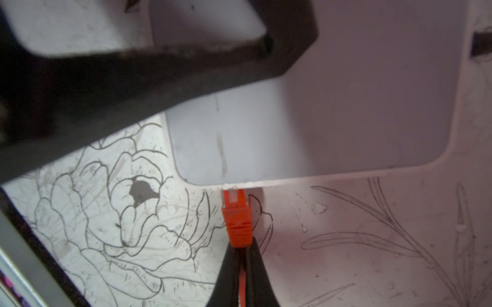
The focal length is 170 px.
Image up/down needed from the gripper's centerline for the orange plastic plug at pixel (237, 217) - Up
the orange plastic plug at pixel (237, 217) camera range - 78 millimetres
